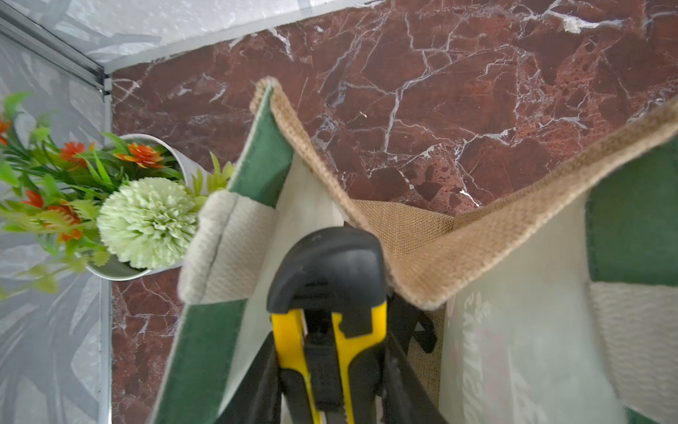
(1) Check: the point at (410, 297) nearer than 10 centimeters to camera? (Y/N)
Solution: Y
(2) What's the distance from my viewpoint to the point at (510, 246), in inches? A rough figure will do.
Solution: It's about 3 inches away.
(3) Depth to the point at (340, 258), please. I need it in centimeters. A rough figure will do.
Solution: Maybe 7 centimeters.
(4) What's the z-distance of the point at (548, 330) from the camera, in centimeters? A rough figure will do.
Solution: Close to 11 centimeters.
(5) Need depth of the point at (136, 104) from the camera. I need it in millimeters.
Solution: Estimated at 375 millimeters.
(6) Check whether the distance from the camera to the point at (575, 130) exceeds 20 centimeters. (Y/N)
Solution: Y
